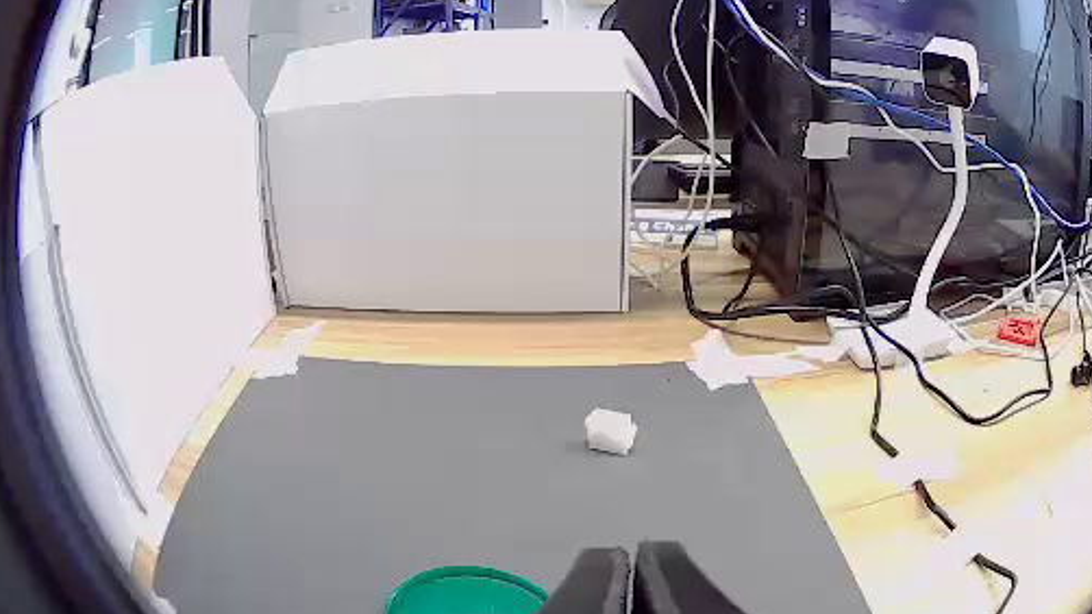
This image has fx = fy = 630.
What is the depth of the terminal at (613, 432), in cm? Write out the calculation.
True size ≈ 3.1 cm
Opposite edges: (584, 427), (636, 436)
Size in the image = √((636 - 584)² + (436 - 427)²) = 53 px
Depth = focal length · true size / size in the image = 630 · 3.1 / 53 = 36.8 cm
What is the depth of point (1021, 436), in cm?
30.2
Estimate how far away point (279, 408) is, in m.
0.354
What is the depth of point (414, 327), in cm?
50.7
